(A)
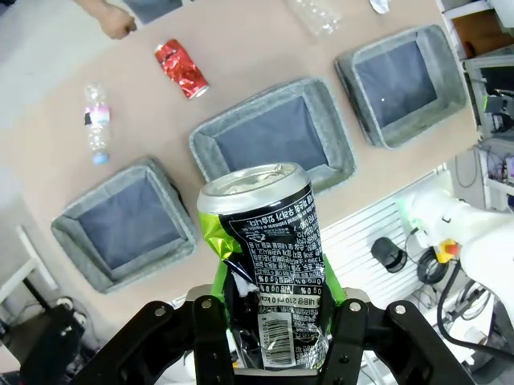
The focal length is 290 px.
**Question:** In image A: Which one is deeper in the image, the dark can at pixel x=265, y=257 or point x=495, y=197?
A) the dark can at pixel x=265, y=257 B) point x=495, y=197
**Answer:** B

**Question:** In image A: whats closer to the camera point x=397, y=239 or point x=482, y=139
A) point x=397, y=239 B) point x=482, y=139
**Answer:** A

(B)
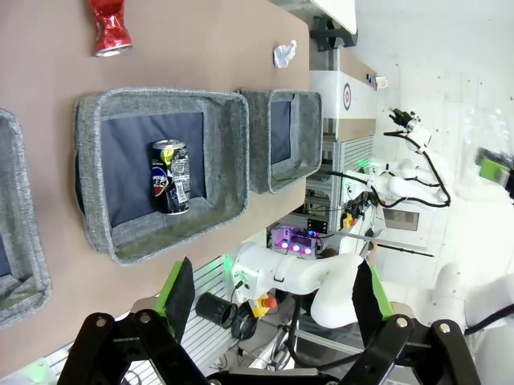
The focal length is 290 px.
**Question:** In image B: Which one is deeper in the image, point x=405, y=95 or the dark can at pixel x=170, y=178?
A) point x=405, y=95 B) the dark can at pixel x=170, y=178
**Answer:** A

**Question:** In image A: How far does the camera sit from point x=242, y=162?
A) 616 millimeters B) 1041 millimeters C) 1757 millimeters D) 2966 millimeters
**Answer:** A

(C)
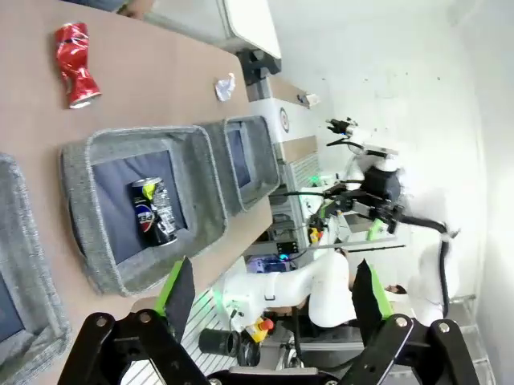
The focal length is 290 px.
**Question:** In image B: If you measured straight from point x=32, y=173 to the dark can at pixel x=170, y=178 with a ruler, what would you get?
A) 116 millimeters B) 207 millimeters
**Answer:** B

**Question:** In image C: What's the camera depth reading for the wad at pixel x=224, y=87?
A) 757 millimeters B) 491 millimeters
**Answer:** A

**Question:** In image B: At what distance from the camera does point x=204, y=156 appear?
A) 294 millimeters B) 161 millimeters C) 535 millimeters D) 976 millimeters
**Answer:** C

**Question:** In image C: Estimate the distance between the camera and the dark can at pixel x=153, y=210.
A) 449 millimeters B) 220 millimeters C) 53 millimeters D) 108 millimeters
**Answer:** A

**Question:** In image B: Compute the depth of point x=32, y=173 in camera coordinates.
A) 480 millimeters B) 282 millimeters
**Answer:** B

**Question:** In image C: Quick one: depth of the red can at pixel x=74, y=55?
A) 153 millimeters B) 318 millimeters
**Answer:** B

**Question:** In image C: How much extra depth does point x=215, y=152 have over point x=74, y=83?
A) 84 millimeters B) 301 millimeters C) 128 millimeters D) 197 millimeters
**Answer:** B

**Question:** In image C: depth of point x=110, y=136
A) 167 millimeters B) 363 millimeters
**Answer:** B

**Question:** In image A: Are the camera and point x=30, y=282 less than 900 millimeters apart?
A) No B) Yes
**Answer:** A

